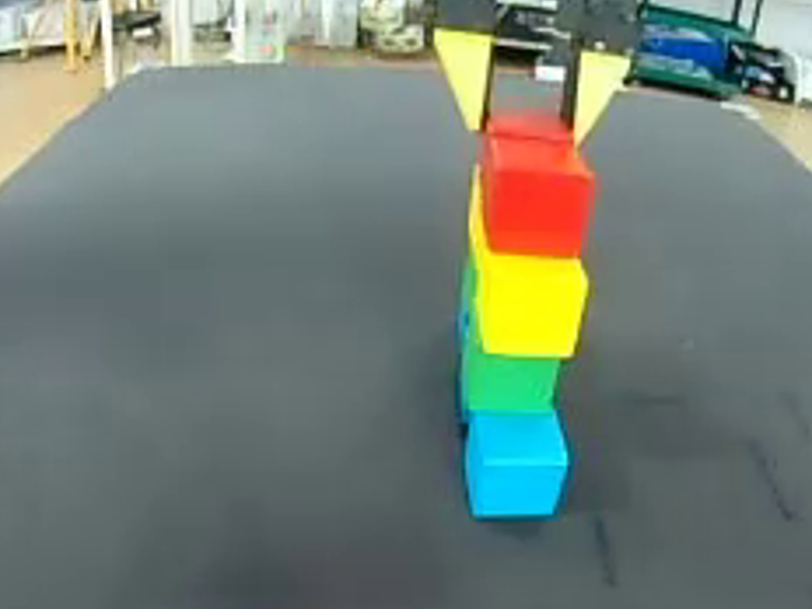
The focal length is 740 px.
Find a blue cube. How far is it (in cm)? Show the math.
Pixel: (516, 453)
Endpoints: (518, 414), (518, 516)
Span in pixels = 516 - 414 = 102 px
True span: about 3.6 cm
Depth = focal length * true span / span in pixels = 740 * 3.6 / 102 = 26.1 cm
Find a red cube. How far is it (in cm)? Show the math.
Pixel: (540, 190)
Endpoints: (484, 185), (593, 185)
Span in pixels = 593 - 484 = 109 px
True span: about 3.4 cm
Depth = focal length * true span / span in pixels = 740 * 3.4 / 109 = 23.1 cm
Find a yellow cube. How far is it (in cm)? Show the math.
Pixel: (533, 299)
Endpoints: (474, 267), (582, 267)
Span in pixels = 582 - 474 = 108 px
True span: about 3.5 cm
Depth = focal length * true span / span in pixels = 740 * 3.5 / 108 = 24.0 cm
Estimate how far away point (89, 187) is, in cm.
45.8
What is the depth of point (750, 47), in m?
3.846
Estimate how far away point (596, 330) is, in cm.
37.0
